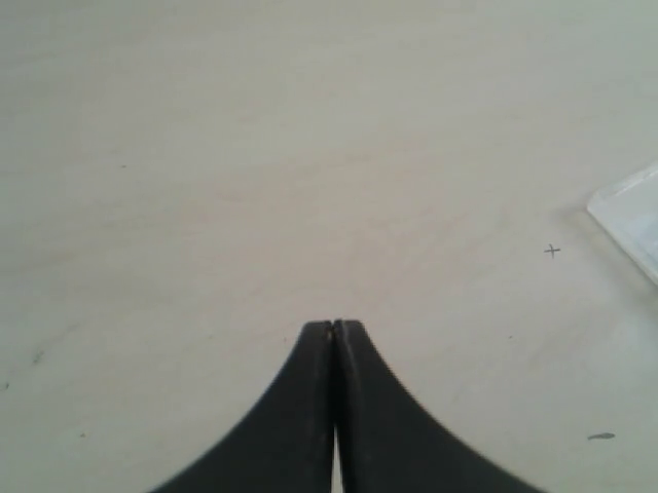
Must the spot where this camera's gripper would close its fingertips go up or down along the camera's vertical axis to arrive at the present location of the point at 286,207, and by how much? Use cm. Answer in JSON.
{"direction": "up", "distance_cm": 4.3}

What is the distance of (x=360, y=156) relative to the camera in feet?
1.21

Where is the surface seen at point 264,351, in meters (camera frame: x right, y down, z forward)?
(-0.036, 0.073, 0.288)

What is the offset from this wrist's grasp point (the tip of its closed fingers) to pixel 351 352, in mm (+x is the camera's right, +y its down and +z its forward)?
(3, -7, -22)

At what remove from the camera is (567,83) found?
0.41 metres

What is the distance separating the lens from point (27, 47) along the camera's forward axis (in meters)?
0.42

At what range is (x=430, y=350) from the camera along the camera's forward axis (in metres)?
0.29

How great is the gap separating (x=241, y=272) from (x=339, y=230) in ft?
0.23

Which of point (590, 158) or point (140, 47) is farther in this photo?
point (140, 47)

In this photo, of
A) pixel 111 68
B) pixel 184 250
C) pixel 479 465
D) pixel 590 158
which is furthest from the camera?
pixel 111 68

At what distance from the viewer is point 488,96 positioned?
0.40 m

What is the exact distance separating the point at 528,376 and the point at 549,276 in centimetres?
6.7

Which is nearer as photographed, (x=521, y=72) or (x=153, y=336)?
(x=153, y=336)

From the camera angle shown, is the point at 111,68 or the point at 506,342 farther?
the point at 111,68

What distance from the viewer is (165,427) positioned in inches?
10.44

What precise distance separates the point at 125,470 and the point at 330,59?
32.7 centimetres

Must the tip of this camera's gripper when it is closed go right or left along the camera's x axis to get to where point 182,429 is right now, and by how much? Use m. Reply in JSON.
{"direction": "left", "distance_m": 0.077}

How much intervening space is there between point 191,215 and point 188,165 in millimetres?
43

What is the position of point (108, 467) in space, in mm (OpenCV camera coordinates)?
(-109, 122, 255)

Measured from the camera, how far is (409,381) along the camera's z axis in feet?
0.92

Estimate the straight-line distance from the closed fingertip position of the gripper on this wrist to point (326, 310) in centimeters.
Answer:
18.4

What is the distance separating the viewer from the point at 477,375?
0.28m

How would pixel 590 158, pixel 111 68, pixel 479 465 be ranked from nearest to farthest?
1. pixel 479 465
2. pixel 590 158
3. pixel 111 68

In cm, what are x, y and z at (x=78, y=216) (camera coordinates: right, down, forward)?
(-16.3, -0.5, 33.4)

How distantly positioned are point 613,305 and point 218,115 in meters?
0.30

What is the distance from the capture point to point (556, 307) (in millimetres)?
307

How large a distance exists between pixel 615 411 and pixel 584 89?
253 millimetres
